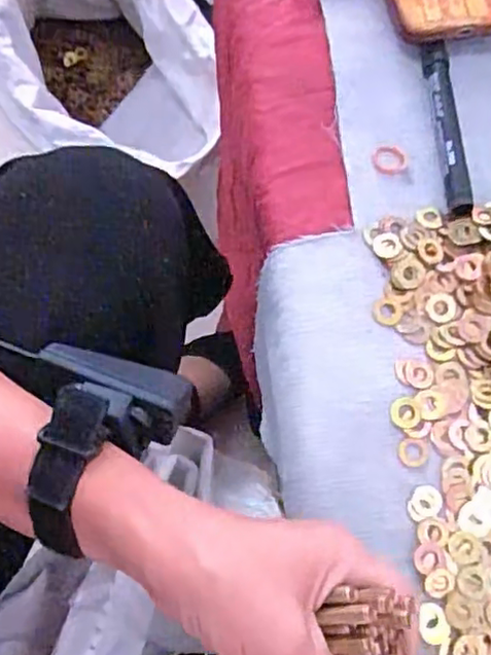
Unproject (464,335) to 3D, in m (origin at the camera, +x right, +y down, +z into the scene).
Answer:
(0.122, 0.007, 0.372)

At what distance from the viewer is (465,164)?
0.404 metres

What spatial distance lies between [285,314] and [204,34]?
0.391 meters

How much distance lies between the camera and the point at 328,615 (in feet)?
0.845

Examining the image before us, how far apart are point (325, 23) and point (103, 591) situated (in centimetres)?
36.3

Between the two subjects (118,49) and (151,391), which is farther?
(118,49)

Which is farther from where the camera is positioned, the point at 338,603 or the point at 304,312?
the point at 304,312

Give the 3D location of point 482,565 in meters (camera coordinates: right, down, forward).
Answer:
(0.121, 0.122, 0.326)

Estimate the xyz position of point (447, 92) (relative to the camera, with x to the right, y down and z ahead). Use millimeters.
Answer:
(121, -137, 422)

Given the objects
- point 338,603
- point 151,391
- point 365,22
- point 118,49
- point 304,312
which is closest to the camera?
point 338,603

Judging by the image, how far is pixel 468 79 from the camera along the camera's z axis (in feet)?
1.395

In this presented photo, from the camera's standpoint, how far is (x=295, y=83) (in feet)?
1.396

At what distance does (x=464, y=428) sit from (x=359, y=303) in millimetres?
89

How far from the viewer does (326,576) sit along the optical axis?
260 millimetres

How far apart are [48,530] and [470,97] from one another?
34.3 centimetres

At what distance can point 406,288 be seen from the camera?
38.4cm

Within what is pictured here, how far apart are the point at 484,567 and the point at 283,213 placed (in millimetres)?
225

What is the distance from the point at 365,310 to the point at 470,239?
0.245ft

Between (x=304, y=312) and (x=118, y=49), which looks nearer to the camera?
(x=304, y=312)

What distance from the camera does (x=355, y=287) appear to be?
38.3cm

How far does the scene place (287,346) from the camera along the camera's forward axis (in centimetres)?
37.8

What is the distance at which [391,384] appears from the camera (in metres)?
0.360

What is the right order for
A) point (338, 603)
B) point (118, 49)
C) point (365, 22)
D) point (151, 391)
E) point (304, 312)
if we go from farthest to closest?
point (118, 49), point (365, 22), point (304, 312), point (151, 391), point (338, 603)
